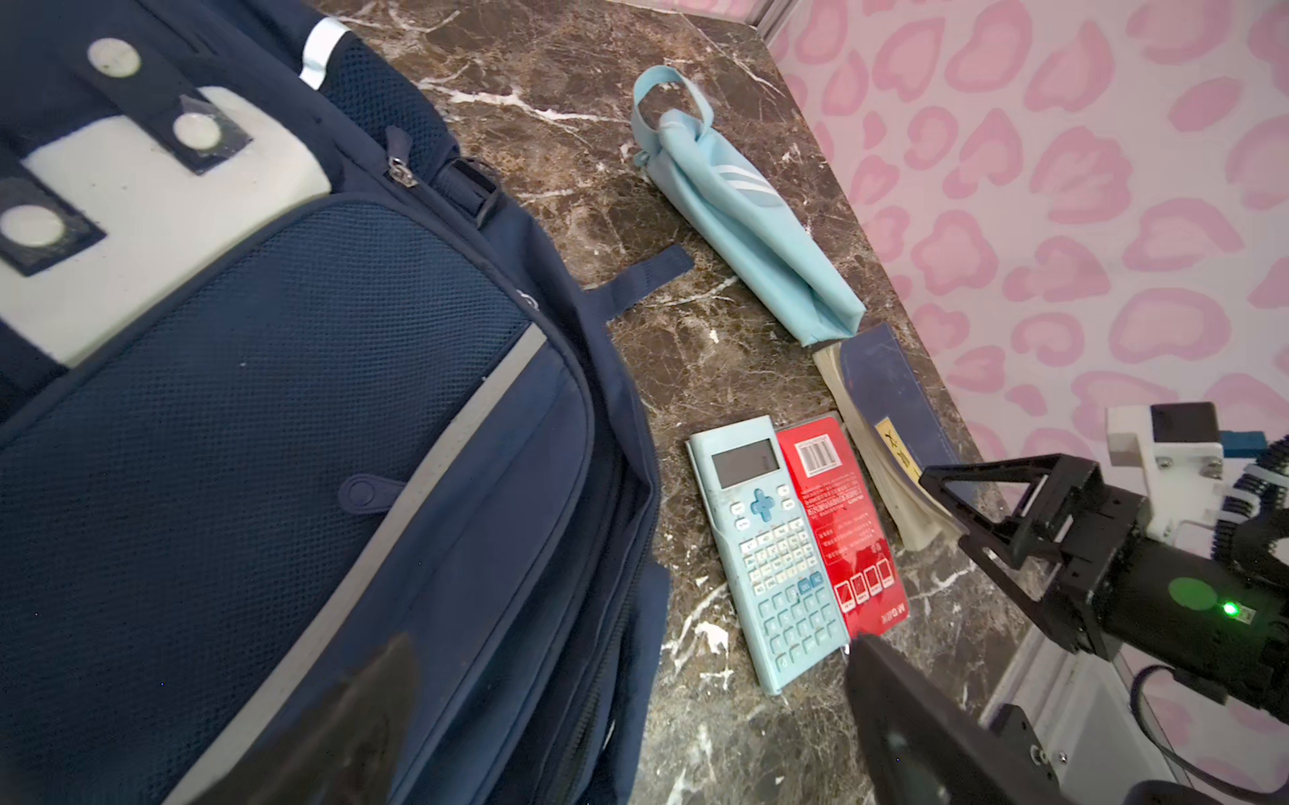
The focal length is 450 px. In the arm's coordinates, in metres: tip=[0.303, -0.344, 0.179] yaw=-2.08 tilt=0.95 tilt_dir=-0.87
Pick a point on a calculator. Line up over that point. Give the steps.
Calculator: pixel (785, 602)
Where the gripper would land: (513, 637)
Gap right in the image: about 0.198 m
Gap up in the image: about 0.011 m
Image right, in the arm's axes = (cos(yaw), sin(yaw)) = (cos(-2.08), sin(-2.08)) = (-0.487, -0.873)
Image up, in the arm's axes = (-sin(yaw), cos(yaw)) = (0.873, -0.487)
Move = gap right * image right + gap up * image up = 0.198 * (-0.487, -0.873) + 0.011 * (0.873, -0.487) = (-0.087, -0.178) m
Target = tip + move = (0.303, -0.344) + (-0.087, -0.178) = (0.216, -0.522) m
Length of the move = sqrt((-0.087)^2 + (-0.178)^2) = 0.198 m
Lined up before moving (within 0.02 m)? 0.198 >= 0.02, so no
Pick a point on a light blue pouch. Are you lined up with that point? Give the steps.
Light blue pouch: pixel (705, 177)
Where the gripper would land: (513, 637)
Gap right in the image: about 0.121 m
Gap up in the image: about 0.291 m
Image right, in the arm's axes = (cos(yaw), sin(yaw)) = (cos(-2.08), sin(-2.08)) = (-0.487, -0.873)
Image up, in the arm's axes = (-sin(yaw), cos(yaw)) = (0.873, -0.487)
Move = gap right * image right + gap up * image up = 0.121 * (-0.487, -0.873) + 0.291 * (0.873, -0.487) = (0.195, -0.247) m
Target = tip + move = (0.303, -0.344) + (0.195, -0.247) = (0.498, -0.591) m
Length of the move = sqrt(0.195^2 + (-0.247)^2) = 0.315 m
Lined up (within 0.02 m)? 0.315 >= 0.02, so no
